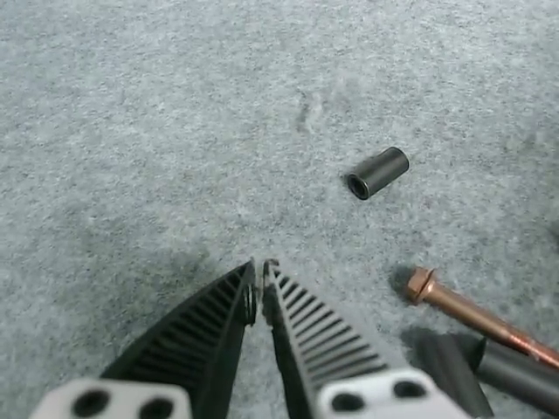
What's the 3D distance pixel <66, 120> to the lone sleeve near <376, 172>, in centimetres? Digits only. 24.0
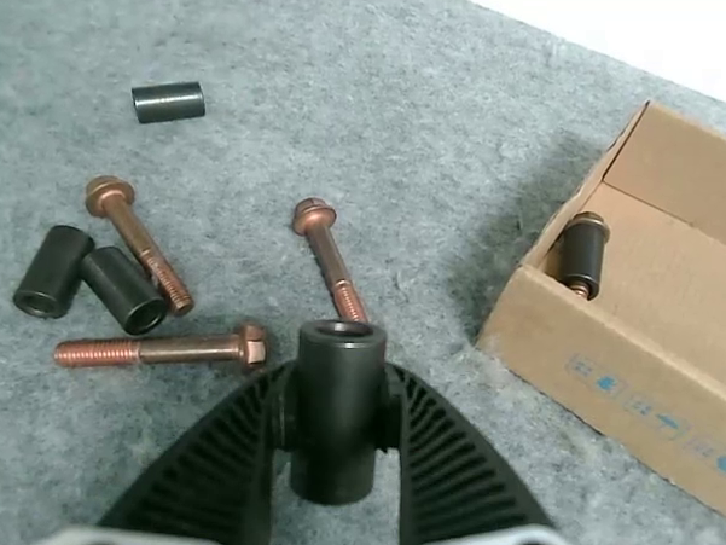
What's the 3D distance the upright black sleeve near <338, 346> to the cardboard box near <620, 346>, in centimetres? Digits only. 10.3
